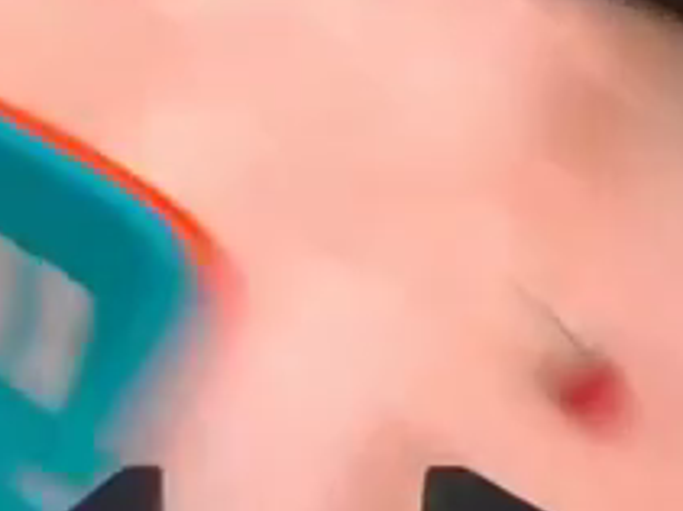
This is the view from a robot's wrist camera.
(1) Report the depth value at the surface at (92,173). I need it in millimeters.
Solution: Its depth is about 291 mm.
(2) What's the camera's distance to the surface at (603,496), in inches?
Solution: About 14.9 in.
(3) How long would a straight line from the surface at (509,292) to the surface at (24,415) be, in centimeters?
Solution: Somewhere around 19.3 cm.
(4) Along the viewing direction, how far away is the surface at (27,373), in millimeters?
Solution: 337 mm, roughly.
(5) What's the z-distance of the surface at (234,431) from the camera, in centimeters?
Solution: 35.4 cm or so.
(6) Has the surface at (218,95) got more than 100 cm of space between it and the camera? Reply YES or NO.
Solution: NO
